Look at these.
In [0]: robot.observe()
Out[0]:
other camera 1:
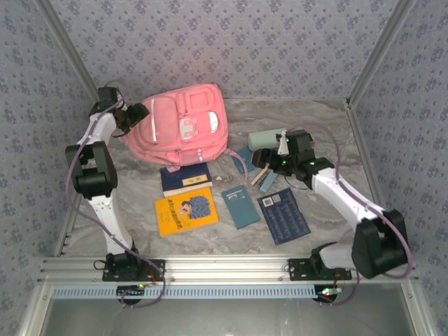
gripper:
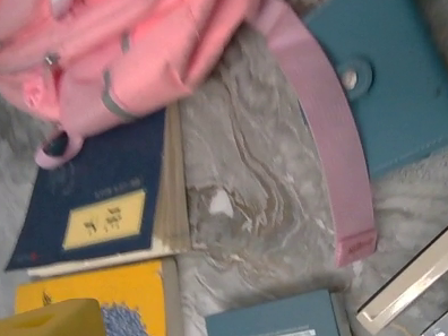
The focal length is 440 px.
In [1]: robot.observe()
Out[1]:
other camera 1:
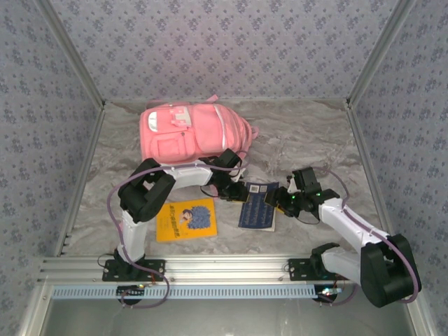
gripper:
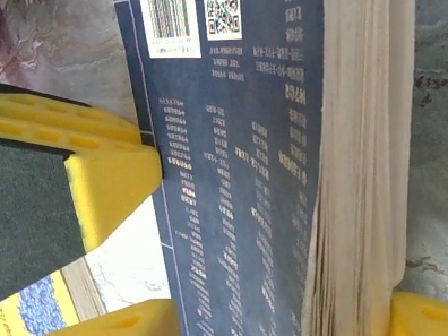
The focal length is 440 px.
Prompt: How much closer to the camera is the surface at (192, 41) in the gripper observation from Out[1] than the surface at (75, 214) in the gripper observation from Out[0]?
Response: 9.3 inches

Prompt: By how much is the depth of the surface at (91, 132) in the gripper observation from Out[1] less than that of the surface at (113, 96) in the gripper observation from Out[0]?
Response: 5.2 inches

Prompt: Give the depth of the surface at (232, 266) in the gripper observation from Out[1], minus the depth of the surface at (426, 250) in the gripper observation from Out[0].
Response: -1.0 inches

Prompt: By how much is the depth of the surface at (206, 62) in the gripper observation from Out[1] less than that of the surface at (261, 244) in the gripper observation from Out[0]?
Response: 5.7 inches

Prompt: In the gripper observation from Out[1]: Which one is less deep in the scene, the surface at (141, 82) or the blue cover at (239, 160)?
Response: The blue cover at (239, 160)

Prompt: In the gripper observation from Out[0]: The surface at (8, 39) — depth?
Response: 16.6 inches

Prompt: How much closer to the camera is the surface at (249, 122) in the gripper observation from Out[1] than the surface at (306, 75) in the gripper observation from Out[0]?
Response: 4.3 inches

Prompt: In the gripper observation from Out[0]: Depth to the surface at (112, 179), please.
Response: 13.9 inches

